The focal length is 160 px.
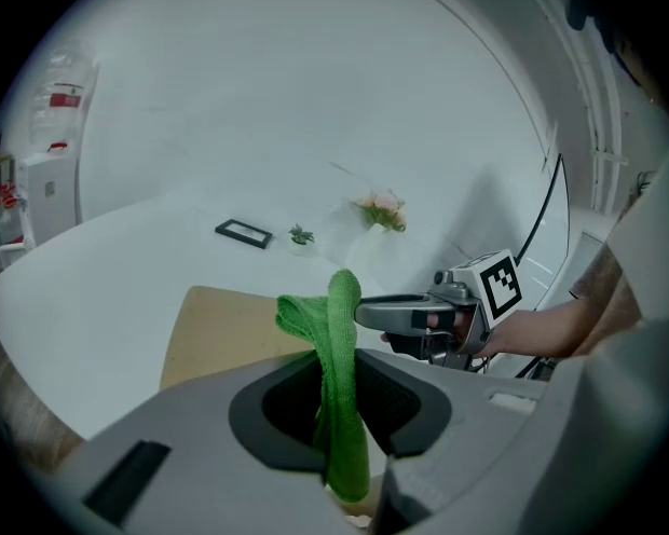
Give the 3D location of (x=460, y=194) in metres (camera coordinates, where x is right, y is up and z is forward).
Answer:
(0.586, 0.341, 0.606)

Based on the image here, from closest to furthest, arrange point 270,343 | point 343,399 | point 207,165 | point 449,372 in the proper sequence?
point 449,372
point 343,399
point 270,343
point 207,165

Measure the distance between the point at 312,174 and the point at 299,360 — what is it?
0.545 metres

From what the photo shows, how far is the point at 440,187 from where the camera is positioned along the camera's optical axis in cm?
57.6

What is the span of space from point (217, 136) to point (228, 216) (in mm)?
276

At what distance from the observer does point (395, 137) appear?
46.3 centimetres

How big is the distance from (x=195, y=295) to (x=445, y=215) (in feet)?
2.884

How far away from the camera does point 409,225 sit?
64.0 cm

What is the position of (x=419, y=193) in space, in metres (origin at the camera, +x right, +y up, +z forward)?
(0.342, 0.300, 0.578)

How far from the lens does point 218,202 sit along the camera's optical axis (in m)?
0.474

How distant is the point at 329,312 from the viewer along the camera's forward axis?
10.4cm

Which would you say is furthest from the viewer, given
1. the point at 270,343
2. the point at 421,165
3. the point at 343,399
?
the point at 421,165

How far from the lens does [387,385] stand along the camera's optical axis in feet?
0.208

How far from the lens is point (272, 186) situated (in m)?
0.486

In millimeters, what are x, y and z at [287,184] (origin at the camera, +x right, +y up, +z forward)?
(-156, 273, 493)

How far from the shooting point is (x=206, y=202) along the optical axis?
0.464 meters

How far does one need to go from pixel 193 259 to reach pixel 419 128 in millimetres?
811

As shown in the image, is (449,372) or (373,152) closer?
(449,372)

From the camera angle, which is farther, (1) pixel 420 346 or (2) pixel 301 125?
(2) pixel 301 125

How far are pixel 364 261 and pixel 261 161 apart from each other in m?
0.481

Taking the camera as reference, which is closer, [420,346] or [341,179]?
[420,346]

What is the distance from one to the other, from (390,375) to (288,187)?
565mm

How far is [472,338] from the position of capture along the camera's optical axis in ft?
0.406
